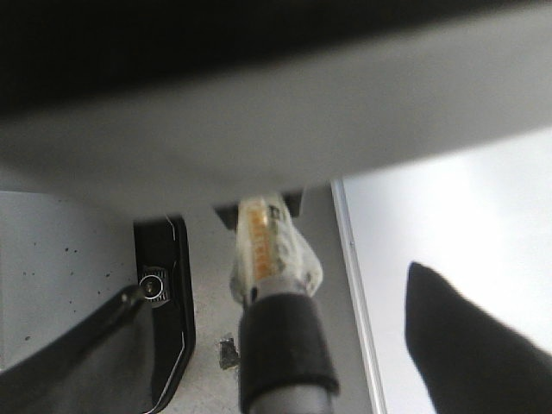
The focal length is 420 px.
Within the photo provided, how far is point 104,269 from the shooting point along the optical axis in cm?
77.3

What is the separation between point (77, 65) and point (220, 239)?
1078 millimetres

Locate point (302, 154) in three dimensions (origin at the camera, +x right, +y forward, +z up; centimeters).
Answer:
(0.5, 7.9, 0.8)

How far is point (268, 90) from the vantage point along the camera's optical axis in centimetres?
6.8

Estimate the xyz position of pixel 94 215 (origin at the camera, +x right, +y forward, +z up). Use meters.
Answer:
(-0.323, 0.771, -0.033)

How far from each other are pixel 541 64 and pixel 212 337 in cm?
110.0

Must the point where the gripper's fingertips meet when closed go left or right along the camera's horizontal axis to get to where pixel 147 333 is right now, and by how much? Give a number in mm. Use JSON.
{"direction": "left", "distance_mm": 36}

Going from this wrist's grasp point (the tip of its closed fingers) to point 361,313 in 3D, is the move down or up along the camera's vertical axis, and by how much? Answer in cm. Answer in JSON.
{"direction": "down", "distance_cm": 8.7}

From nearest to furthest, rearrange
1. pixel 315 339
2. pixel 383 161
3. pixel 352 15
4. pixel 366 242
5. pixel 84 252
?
pixel 352 15 → pixel 383 161 → pixel 315 339 → pixel 366 242 → pixel 84 252

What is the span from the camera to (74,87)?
0.233 ft

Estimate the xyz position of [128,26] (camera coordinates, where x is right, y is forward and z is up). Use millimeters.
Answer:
(-23, 68, 27)

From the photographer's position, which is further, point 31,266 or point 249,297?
point 31,266

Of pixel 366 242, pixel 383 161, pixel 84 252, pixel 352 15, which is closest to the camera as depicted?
pixel 352 15

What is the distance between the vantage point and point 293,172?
0.271 ft

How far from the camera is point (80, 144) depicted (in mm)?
78

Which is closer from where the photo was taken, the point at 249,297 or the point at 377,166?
the point at 377,166

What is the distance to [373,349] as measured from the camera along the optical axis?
42.7 centimetres

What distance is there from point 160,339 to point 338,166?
37.60 inches

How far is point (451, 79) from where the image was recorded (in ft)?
0.223

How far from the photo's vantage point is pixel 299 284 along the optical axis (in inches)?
4.70

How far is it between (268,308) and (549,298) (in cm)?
28.4

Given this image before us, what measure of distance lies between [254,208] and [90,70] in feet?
0.261

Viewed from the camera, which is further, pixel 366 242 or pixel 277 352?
pixel 366 242

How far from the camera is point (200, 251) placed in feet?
3.682

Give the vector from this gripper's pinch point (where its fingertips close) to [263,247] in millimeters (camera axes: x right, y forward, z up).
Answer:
(-6, 12, 17)

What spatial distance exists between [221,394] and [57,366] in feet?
3.562

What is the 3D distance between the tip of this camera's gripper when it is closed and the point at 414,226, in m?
0.297
